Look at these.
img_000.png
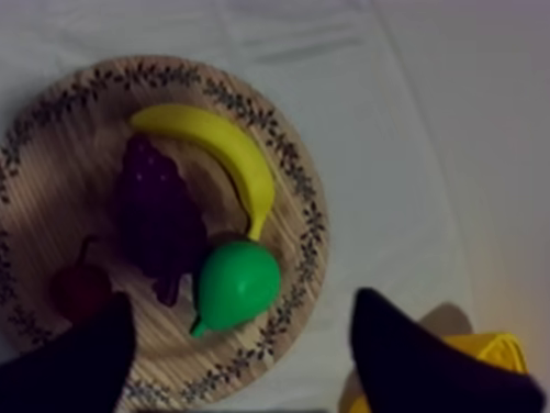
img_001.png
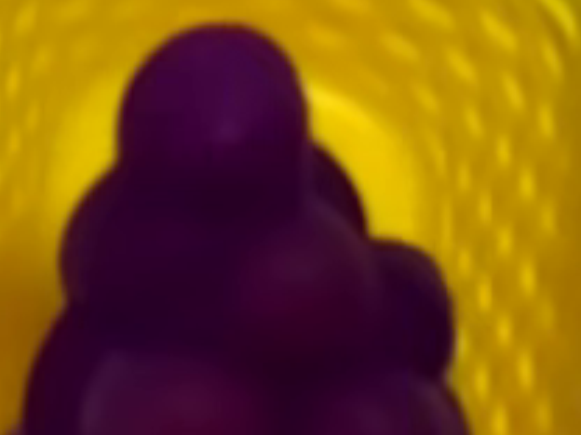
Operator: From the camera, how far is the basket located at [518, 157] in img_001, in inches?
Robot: It's 13.1 inches away.
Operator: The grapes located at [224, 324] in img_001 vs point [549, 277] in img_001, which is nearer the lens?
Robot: The grapes located at [224, 324] in img_001 is closest.
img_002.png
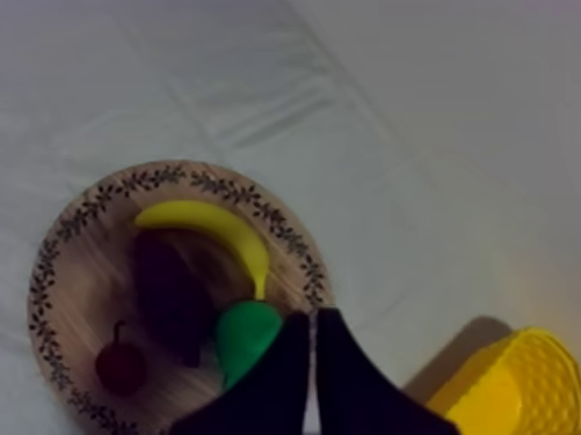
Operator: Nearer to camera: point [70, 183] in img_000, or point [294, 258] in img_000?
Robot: Point [70, 183] in img_000 is in front.
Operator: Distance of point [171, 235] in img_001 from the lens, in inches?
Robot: About 4.3 inches from the camera.
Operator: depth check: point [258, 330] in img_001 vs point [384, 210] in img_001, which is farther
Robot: Point [384, 210] in img_001 is deeper.
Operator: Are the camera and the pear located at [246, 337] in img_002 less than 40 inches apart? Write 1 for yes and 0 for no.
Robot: 1
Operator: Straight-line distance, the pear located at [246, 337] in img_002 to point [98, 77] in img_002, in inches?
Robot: Best guess: 13.2 inches.
